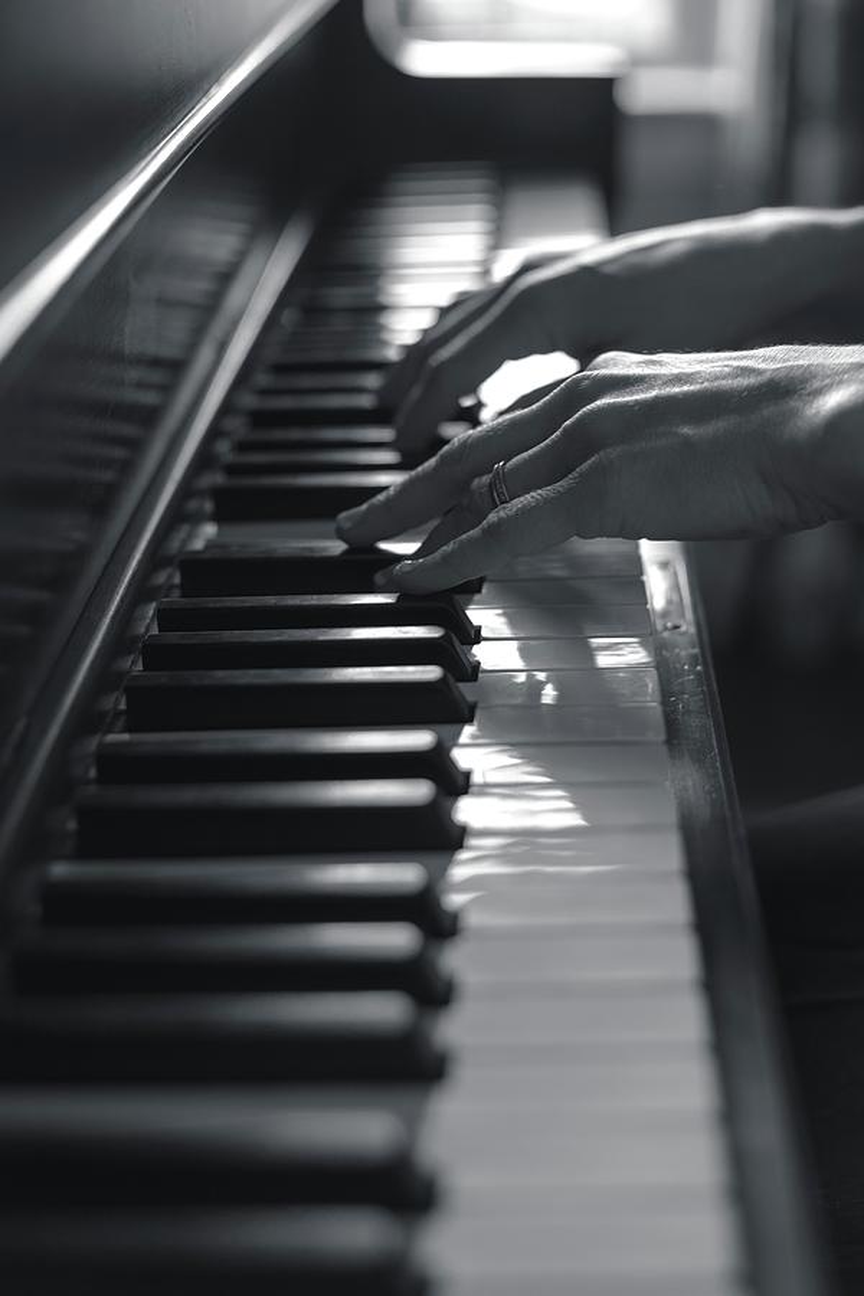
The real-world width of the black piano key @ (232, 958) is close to 1.2 centimetres.
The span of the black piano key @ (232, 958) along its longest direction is 8.4 centimetres.
